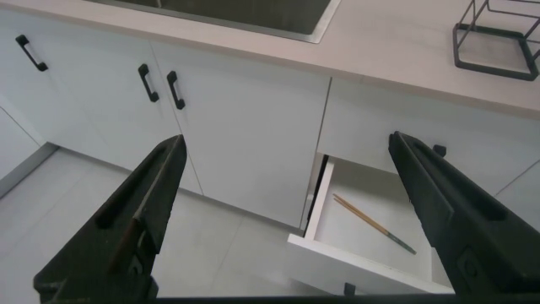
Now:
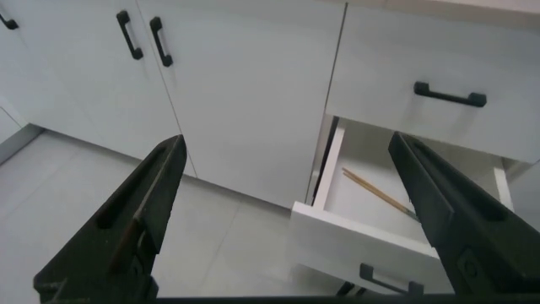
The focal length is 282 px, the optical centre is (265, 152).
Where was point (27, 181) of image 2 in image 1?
[46, 196]
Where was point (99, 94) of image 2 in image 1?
[117, 124]
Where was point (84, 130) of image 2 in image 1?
[100, 151]
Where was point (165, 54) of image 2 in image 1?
[179, 98]
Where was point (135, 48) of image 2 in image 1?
[152, 92]
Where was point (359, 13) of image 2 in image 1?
[343, 84]
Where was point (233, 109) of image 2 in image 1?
[237, 144]
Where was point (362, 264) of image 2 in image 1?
[346, 283]
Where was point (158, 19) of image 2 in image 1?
[174, 72]
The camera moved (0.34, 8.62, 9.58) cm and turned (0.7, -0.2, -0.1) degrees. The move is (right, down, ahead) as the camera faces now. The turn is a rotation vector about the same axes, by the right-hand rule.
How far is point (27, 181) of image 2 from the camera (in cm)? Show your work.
Same point in image 1: (46, 196)
Lens distortion: small
Without the rotation = (46, 196) rotated by (-0.7, 0.2, 0.1) degrees = (47, 199)
Disparity in x = 47 − 27 = 20 px
Pixels from centre = 47 − 265 = -218 px
Depth = (focal length × move right − pixels from centre × move ahead) / disparity = (282 × 0.34 − (-218) × 9.58) / 20 = (95.88 − (-2088.44)) / 20 = 2184.32 / 20 = 109.2 cm
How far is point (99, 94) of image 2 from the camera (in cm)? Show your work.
Same point in image 1: (117, 124)
Lens distortion: small
Without the rotation = (117, 124) rotated by (-0.7, 0.2, 0.1) degrees = (118, 127)
Disparity in y = 127 − 94 = 33 px
Pixels from centre = 127 − 152 = -25 px
Depth = (focal length × move down − pixels from centre × move ahead) / disparity = (282 × 8.62 − (-25) × 9.58) / 33 = (2430.84 − (-239.5)) / 33 = 2670.34 / 33 = 80.9 cm
